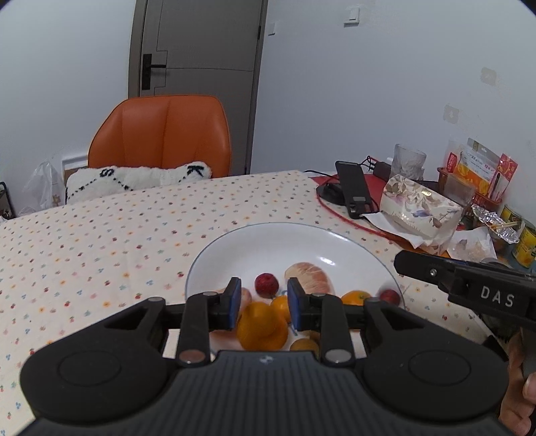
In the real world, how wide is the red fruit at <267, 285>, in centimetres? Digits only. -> 2.4
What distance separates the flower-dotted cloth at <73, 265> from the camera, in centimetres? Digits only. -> 24.4
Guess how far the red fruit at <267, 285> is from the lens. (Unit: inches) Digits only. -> 9.3
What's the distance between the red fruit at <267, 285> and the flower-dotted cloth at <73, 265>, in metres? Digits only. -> 0.245
